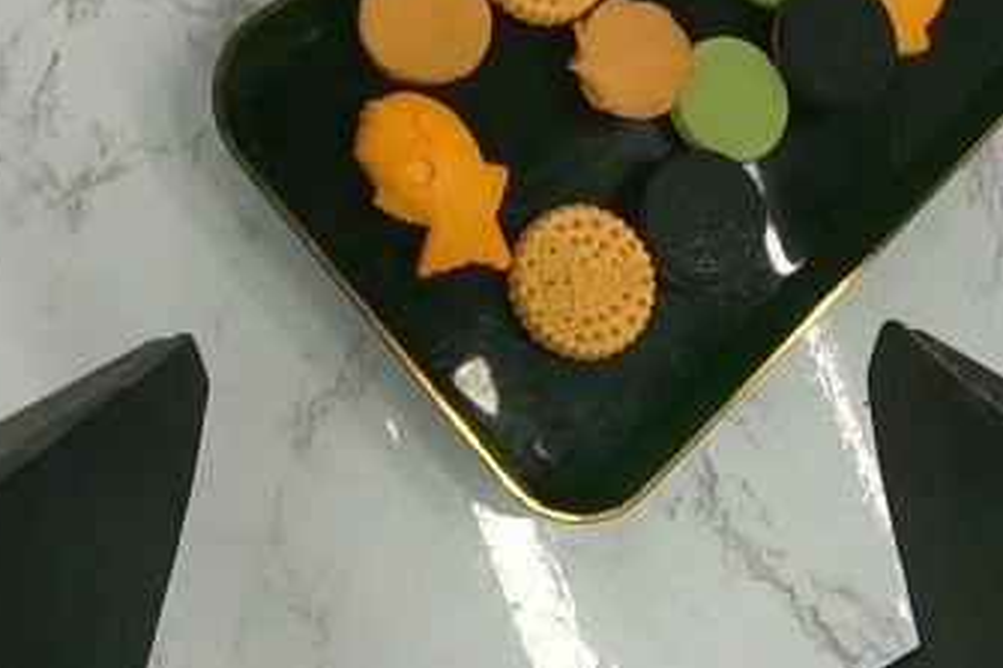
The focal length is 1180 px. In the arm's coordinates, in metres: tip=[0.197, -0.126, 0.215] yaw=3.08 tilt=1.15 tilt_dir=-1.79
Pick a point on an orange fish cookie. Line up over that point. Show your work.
Orange fish cookie: at (417, 151)
Going straight down, the gripper lands at: (304, 447)
Error right in the image: about 0.027 m
Error up in the image: about 0.086 m
Image right, in the arm's axes = (cos(yaw), sin(yaw)) = (cos(3.08), sin(3.08)) = (-0.998, 0.062)
Image up, in the arm's axes = (-sin(yaw), cos(yaw)) = (-0.062, -0.998)
Move = error right * image right + error up * image up = 0.027 * (-0.998, 0.062) + 0.086 * (-0.062, -0.998) = (-0.032, -0.084) m
New position = tip + move = (0.197, -0.126) + (-0.032, -0.084) = (0.165, -0.210) m
Distance to move = sqrt((-0.032)^2 + (-0.084)^2) = 0.090 m
Lined up before the move (within 0.02 m)? 0.090 >= 0.02, so no
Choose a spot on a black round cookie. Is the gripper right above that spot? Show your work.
Black round cookie: at (702, 211)
Going straight down, the gripper lands at: (304, 447)
Error right in the image: about 0.123 m
Error up in the image: about 0.077 m
Image right, in the arm's axes = (cos(yaw), sin(yaw)) = (cos(3.08), sin(3.08)) = (-0.998, 0.062)
Image up, in the arm's axes = (-sin(yaw), cos(yaw)) = (-0.062, -0.998)
Move = error right * image right + error up * image up = 0.123 * (-0.998, 0.062) + 0.077 * (-0.062, -0.998) = (-0.128, -0.069) m
New position = tip + move = (0.197, -0.126) + (-0.128, -0.069) = (0.069, -0.195) m
Distance to move = sqrt((-0.128)^2 + (-0.069)^2) = 0.145 m
Lined up (within 0.02 m)? 0.145 >= 0.02, so no
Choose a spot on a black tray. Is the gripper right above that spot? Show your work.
Black tray: at (582, 435)
Going straight down, the gripper lands at: (304, 447)
Error right in the image: about 0.086 m
Error up in the image: about 0.005 m
Image right, in the arm's axes = (cos(yaw), sin(yaw)) = (cos(3.08), sin(3.08)) = (-0.998, 0.062)
Image up, in the arm's axes = (-sin(yaw), cos(yaw)) = (-0.062, -0.998)
Move = error right * image right + error up * image up = 0.086 * (-0.998, 0.062) + 0.005 * (-0.062, -0.998) = (-0.086, 0.000) m
New position = tip + move = (0.197, -0.126) + (-0.086, 0.000) = (0.111, -0.126) m
Distance to move = sqrt((-0.086)^2 + 0.000^2) = 0.086 m
Lined up (within 0.02 m)? 0.086 >= 0.02, so no
